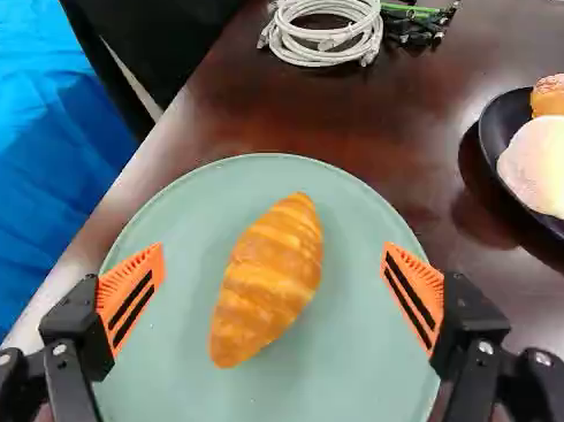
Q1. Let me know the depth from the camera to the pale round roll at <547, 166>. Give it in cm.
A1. 22.6 cm

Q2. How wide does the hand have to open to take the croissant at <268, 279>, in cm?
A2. 6.3 cm

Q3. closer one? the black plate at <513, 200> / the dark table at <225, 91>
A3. the black plate

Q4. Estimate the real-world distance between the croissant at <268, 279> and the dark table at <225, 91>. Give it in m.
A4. 0.281 m

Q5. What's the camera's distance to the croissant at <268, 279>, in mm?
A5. 182 mm

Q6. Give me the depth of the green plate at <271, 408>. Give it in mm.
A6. 172 mm

